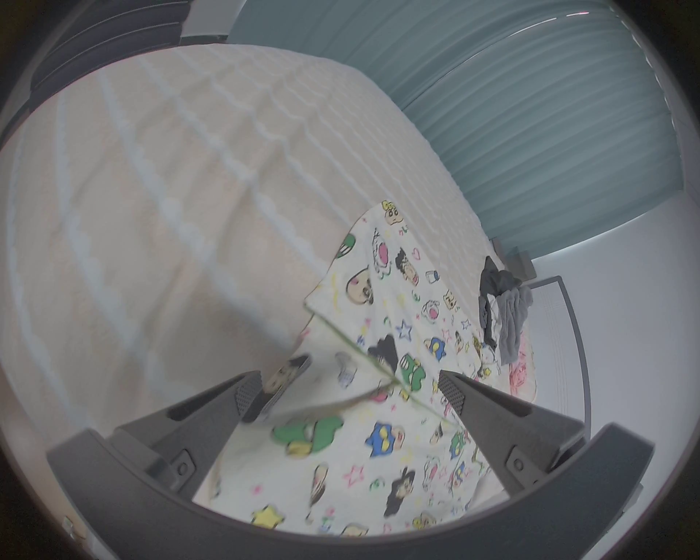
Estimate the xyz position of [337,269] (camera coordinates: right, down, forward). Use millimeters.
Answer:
(-13, -12, 195)

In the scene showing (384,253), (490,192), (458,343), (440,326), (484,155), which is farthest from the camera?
(490,192)

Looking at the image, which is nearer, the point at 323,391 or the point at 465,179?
the point at 323,391

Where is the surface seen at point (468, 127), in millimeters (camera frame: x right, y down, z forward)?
(773, -996, 882)

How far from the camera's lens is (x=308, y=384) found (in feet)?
0.454

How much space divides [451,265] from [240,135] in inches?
18.77

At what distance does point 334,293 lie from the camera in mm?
184

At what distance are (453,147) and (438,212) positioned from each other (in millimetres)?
995

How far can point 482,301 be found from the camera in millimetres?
498

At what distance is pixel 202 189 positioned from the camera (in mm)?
127

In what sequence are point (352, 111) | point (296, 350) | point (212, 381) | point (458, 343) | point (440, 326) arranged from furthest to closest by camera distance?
point (352, 111) > point (458, 343) > point (440, 326) > point (296, 350) > point (212, 381)

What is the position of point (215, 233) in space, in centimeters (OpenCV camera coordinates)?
(-10.5, -3.7, 12.7)

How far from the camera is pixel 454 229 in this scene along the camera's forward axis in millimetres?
563

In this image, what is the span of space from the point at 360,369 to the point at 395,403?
0.065 m

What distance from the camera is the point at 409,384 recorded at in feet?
0.669

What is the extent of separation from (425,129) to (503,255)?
1256 mm

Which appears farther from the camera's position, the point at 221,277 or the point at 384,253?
the point at 384,253

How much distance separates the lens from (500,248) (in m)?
1.428

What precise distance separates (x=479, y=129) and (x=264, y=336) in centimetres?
154.8

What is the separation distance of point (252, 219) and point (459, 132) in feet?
4.777

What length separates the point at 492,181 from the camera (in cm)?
108.1

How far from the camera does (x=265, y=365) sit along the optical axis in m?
0.127

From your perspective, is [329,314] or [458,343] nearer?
[329,314]
